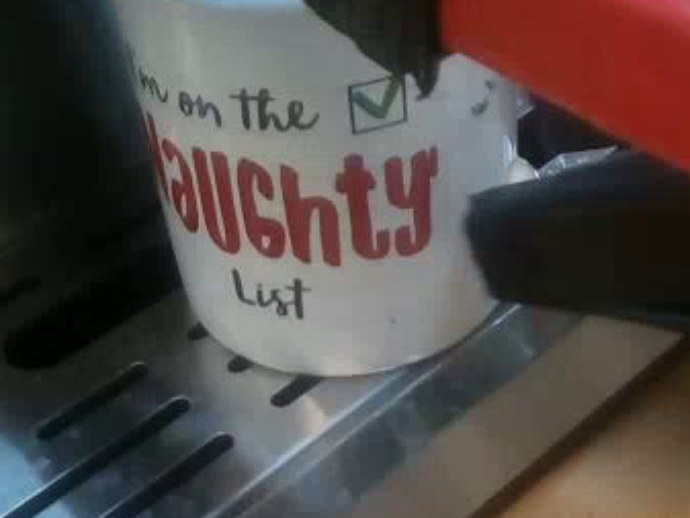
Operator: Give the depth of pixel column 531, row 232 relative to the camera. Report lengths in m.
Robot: Approx. 0.232 m.
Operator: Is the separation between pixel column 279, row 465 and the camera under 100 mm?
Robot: No.
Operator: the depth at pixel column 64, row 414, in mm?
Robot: Approx. 269 mm.
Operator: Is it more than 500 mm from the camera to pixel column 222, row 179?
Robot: No.
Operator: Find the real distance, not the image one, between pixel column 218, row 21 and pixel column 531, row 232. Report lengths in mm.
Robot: Approx. 69 mm.
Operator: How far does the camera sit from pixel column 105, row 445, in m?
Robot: Approx. 0.260 m.
